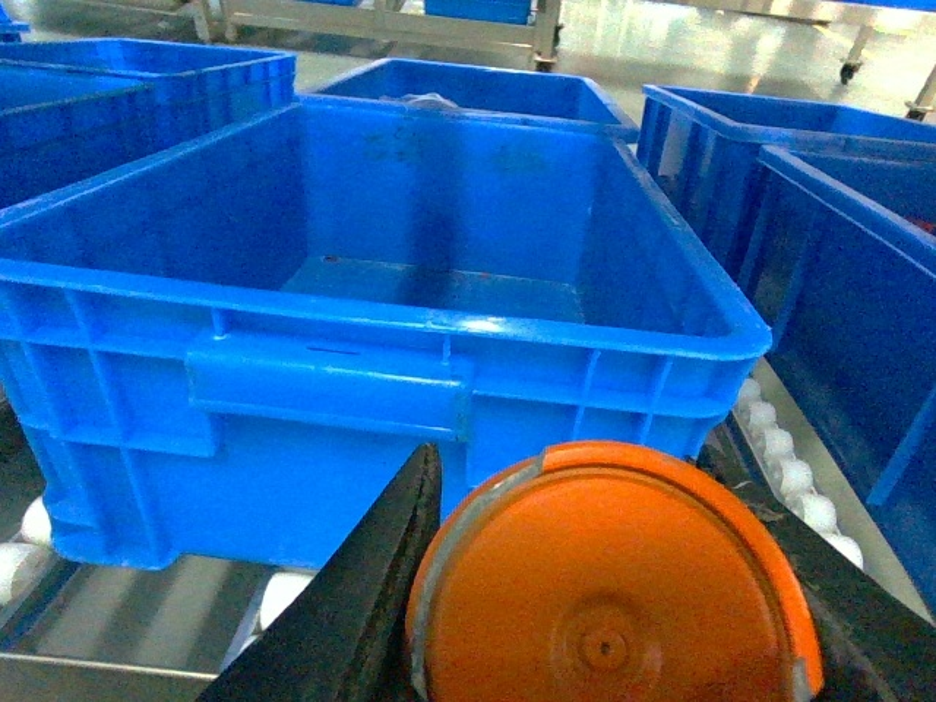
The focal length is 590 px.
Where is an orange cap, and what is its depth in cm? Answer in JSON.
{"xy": [600, 574], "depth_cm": 6.3}
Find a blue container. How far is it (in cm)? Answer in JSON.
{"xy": [332, 284], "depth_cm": 59.0}
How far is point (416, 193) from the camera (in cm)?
59.5
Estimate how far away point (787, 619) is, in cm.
6.2
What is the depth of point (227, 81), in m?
0.757
